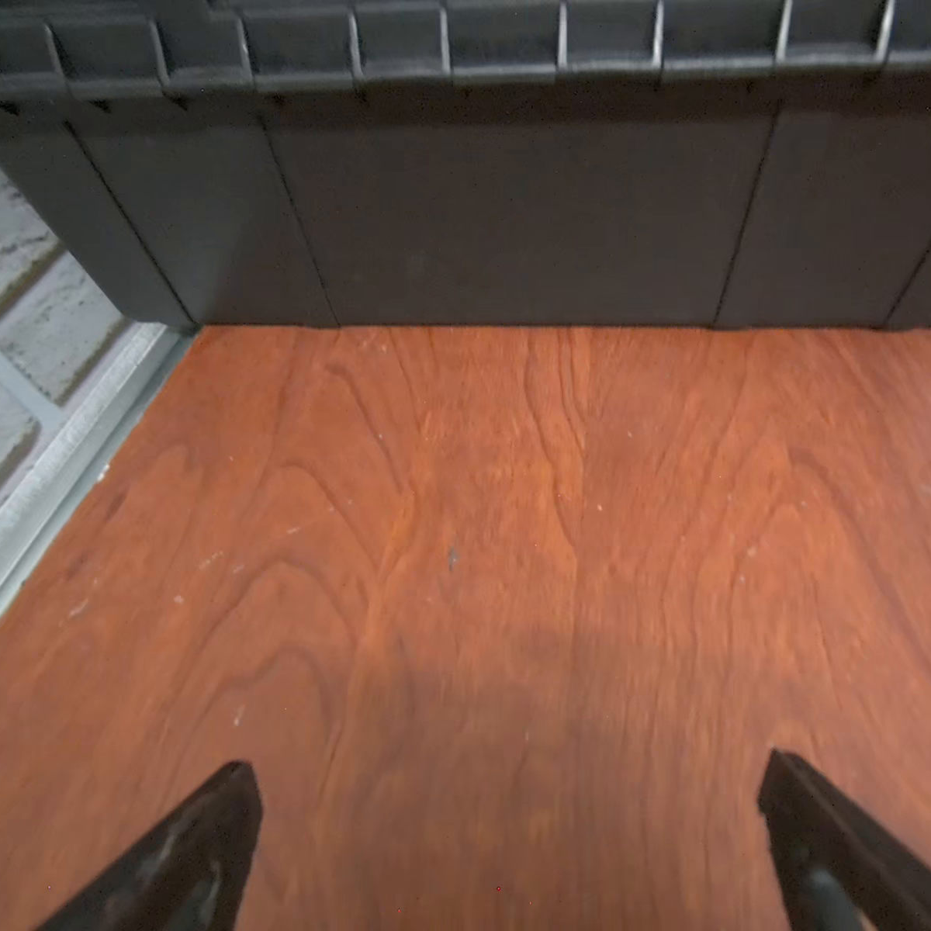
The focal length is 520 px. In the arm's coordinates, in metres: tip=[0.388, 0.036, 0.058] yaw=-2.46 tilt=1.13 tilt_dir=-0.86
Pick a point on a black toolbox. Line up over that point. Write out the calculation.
Black toolbox: pixel (508, 202)
Spot straight below the gripper: (528, 819)
Error right in the picture ≈ -0.002 m
Error up in the picture ≈ 0.180 m
Picture right, in the arm's axes = (cos(yaw), sin(yaw)) = (cos(-2.46), sin(-2.46)) = (-0.777, -0.630)
Picture up, in the arm's axes = (-sin(yaw), cos(yaw)) = (0.630, -0.777)
Move = error right × picture right + error up × picture up = -0.002 × (-0.777, -0.630) + 0.180 × (0.630, -0.777) = (0.115, -0.139) m
New position = tip + move = (0.388, 0.036) + (0.115, -0.139) = (0.503, -0.103) m
Length of the move = √(0.115² + (-0.139)²) = 0.180 m
Lined up already (within 0.02 m)? 0.180 ≥ 0.02, so no
